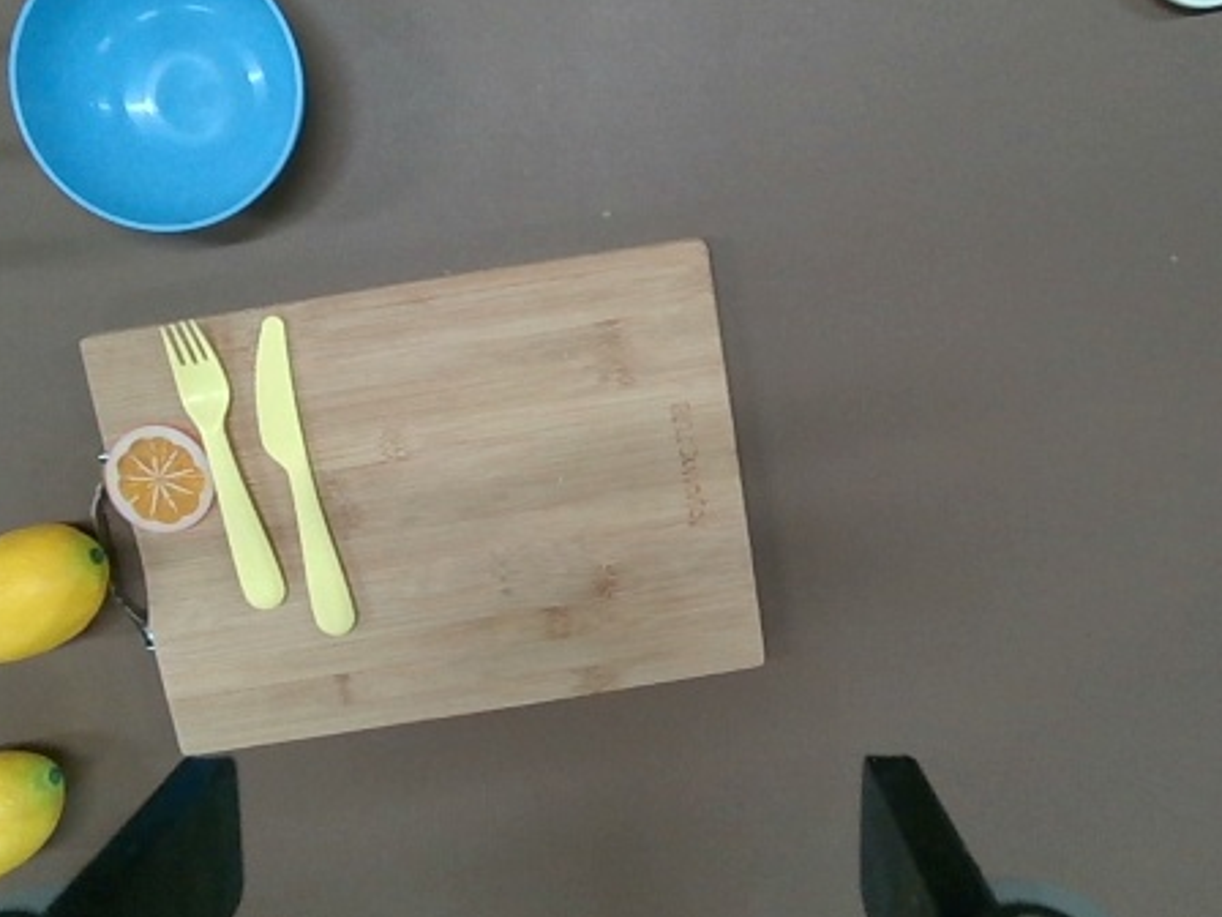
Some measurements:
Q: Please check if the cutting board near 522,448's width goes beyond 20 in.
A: No
